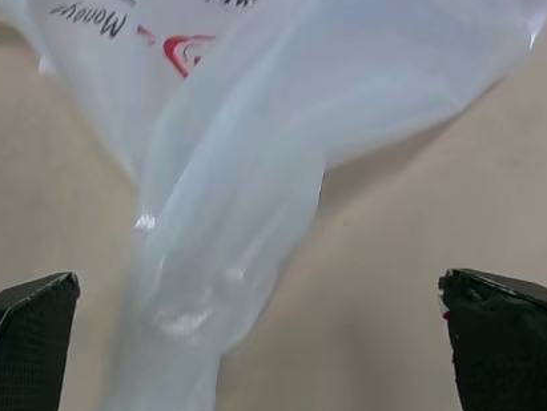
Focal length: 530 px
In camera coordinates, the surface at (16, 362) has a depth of 6.7cm.
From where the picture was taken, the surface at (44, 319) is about 7.9cm away.
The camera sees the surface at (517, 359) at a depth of 7.8cm.
